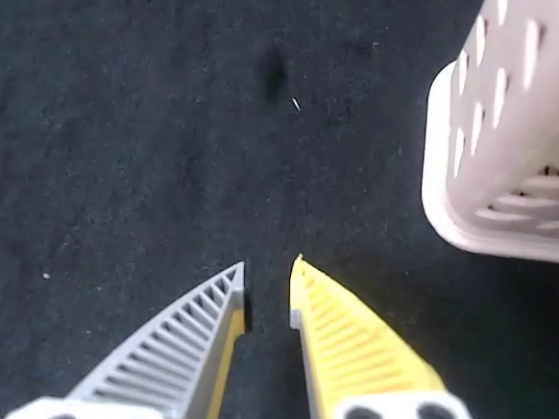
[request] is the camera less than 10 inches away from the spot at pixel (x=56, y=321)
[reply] Yes.
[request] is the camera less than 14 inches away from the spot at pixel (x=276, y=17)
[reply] Yes.
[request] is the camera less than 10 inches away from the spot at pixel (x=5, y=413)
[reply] Yes.
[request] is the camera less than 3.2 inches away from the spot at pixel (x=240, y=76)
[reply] No.
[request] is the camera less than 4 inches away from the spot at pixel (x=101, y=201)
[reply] No.
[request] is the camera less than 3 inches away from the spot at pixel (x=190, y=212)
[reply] No.
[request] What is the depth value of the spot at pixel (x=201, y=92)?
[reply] Approx. 6.9 inches.
